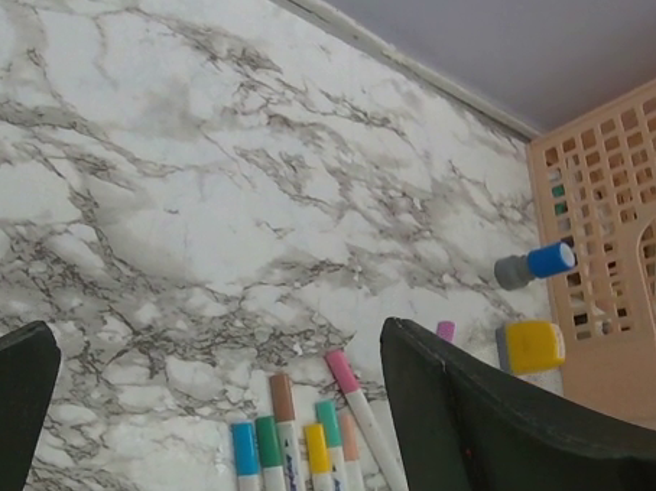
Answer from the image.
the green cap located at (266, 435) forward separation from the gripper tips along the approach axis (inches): 2.4
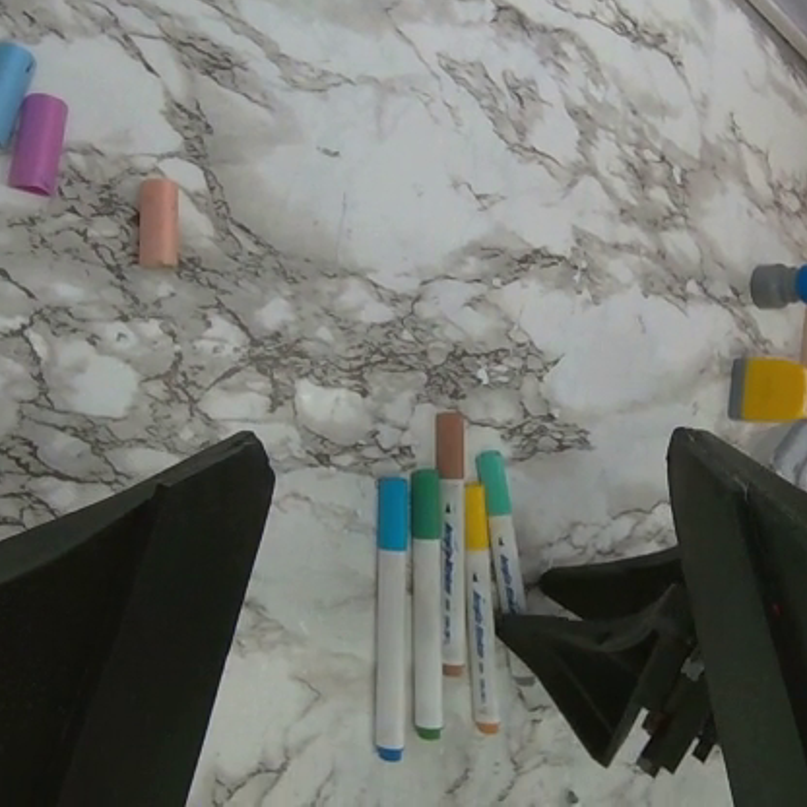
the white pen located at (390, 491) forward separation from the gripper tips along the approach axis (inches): 3.3
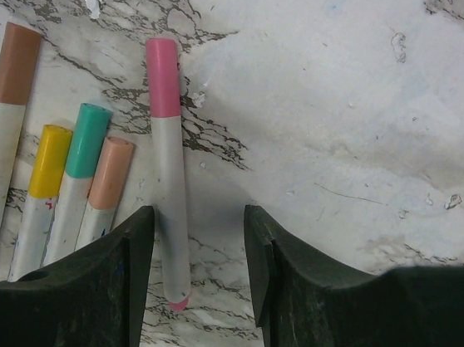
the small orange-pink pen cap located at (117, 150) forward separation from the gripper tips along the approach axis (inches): 0.5
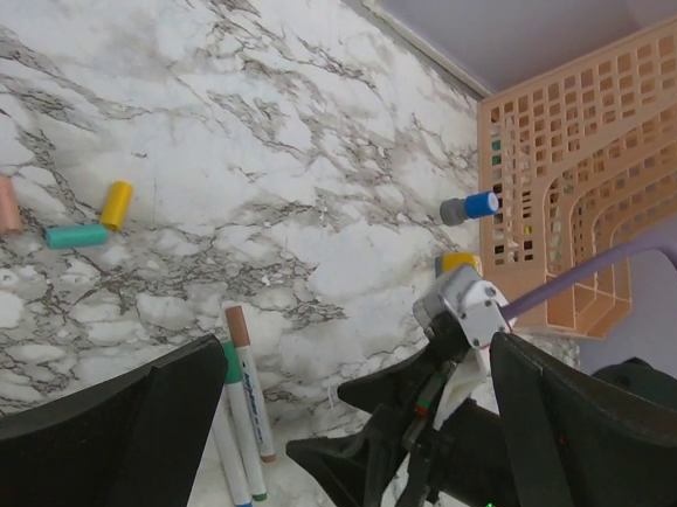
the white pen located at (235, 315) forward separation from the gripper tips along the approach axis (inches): 4.9
